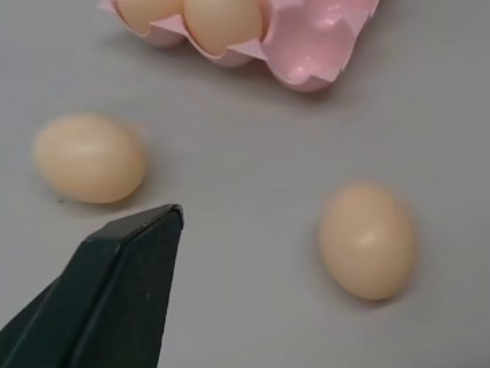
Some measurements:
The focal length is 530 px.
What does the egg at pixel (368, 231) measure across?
38 mm
